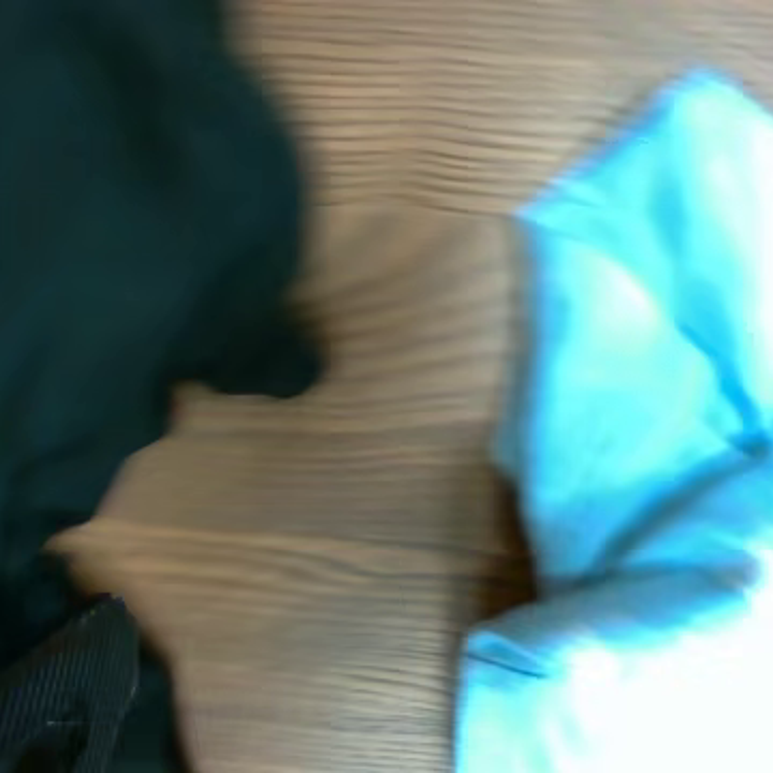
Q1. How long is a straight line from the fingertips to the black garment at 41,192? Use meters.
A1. 0.21 m

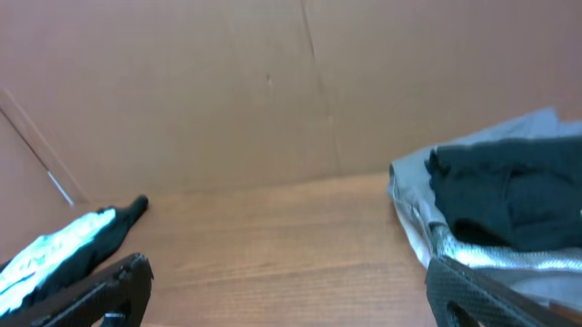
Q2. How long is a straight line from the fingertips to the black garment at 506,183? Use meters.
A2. 0.35 m

